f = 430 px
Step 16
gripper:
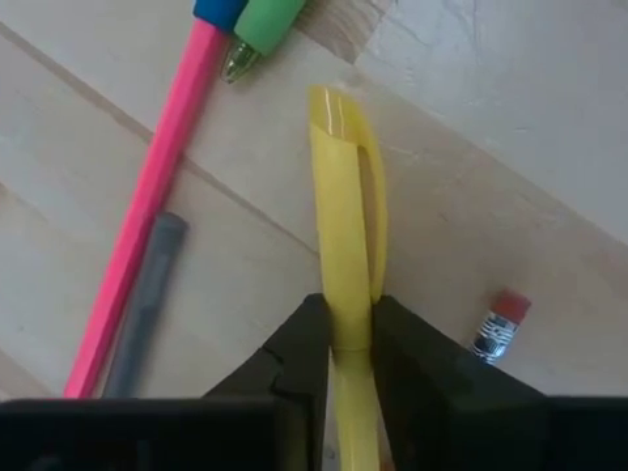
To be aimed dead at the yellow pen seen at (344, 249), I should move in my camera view up.
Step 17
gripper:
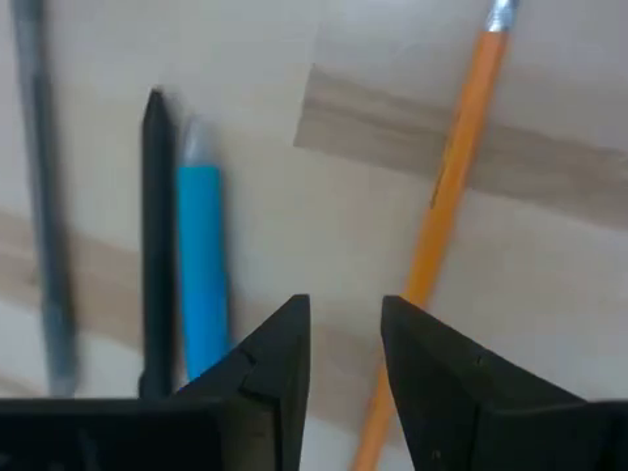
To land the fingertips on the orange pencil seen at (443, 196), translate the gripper 2.9 cm to the right, 2.4 cm up and 2.5 cm forward.
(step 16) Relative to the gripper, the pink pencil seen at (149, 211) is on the left.
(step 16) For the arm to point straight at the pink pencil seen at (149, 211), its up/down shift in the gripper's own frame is 2.1 cm up.
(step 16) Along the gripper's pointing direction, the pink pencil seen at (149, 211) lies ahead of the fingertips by 1.7 cm.
